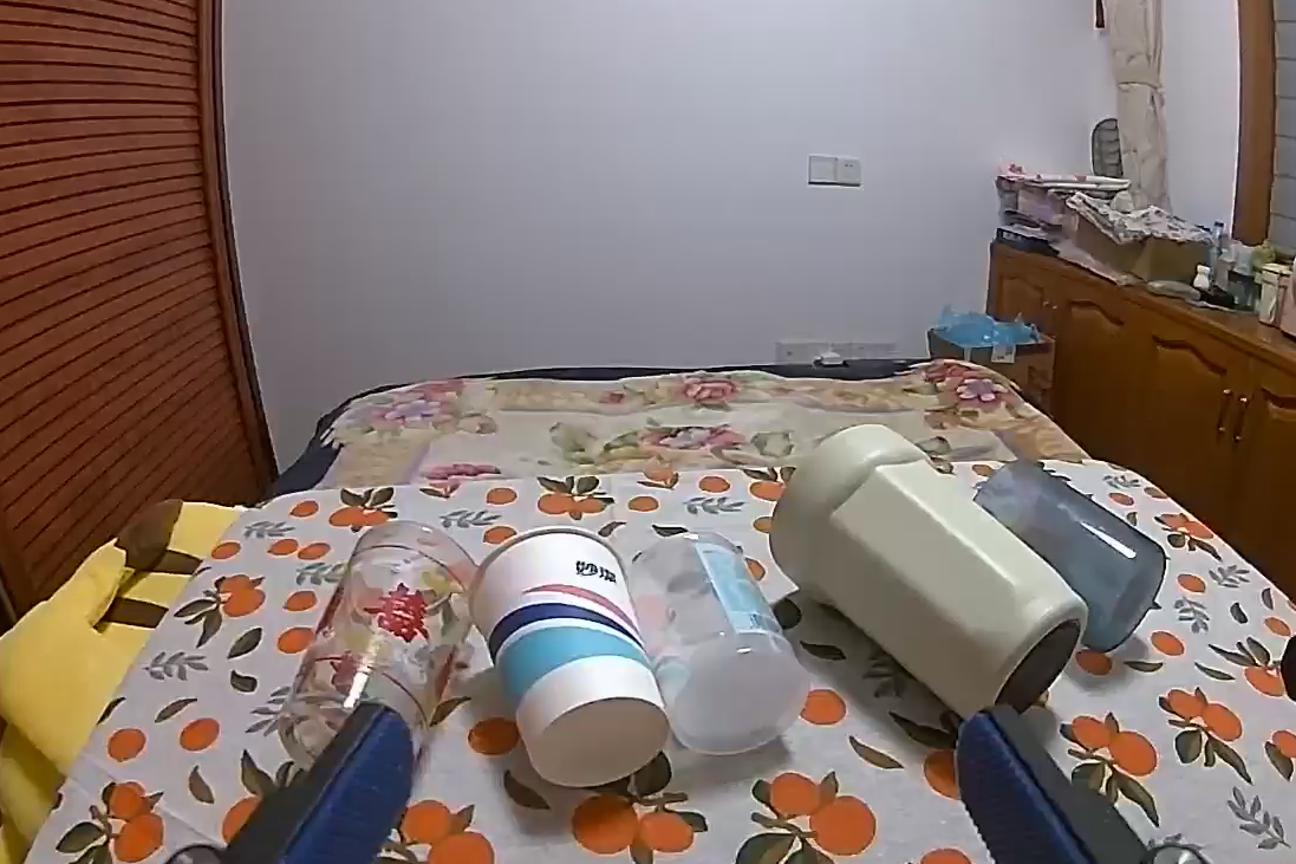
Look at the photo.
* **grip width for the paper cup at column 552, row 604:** 52 mm
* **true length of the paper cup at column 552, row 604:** 101 mm
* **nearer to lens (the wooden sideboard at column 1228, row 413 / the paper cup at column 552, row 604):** the paper cup
